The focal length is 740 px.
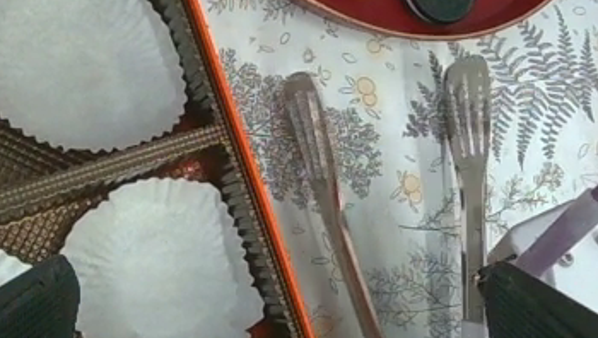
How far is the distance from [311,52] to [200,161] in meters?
0.094

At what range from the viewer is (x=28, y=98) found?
0.330 metres

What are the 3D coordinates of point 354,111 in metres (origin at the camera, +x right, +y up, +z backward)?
(0.030, 0.031, -0.404)

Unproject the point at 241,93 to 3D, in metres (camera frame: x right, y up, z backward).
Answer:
(-0.029, 0.039, -0.381)

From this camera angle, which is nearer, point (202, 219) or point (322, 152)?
point (202, 219)

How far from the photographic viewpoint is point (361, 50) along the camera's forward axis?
16.17 inches

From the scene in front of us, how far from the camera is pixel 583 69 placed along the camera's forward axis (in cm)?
47.2

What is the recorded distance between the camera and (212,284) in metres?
0.353

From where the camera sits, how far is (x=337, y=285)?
0.387m

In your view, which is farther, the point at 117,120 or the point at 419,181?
the point at 419,181

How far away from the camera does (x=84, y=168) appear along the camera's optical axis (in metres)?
0.300

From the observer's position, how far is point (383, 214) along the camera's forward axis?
403 mm

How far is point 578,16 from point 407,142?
0.158 m

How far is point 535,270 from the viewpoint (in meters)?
0.251

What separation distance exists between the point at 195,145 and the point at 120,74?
5.8 cm

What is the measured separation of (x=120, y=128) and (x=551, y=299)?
0.254 m

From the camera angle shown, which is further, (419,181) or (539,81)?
(539,81)

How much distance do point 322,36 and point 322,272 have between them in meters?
0.127

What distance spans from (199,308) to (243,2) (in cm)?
15.9

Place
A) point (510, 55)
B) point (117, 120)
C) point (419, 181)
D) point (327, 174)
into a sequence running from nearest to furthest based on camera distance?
point (117, 120)
point (327, 174)
point (419, 181)
point (510, 55)

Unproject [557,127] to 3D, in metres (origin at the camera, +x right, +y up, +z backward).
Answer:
(0.161, 0.026, -0.458)

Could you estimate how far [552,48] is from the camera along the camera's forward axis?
1.524 feet

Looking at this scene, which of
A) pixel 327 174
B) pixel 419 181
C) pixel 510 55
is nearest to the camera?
pixel 327 174
